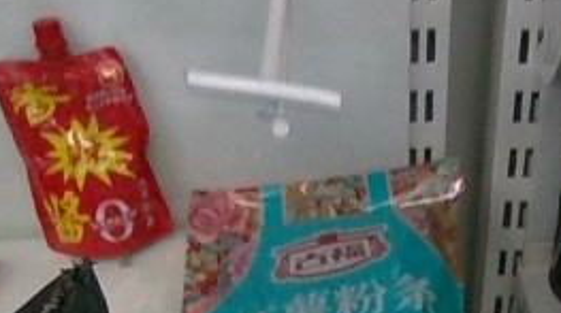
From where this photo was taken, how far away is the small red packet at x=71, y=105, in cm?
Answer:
About 57.3 centimetres.
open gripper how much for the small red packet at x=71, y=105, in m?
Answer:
About 0.087 metres.
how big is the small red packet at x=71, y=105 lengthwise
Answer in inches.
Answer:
About 6.9 inches.
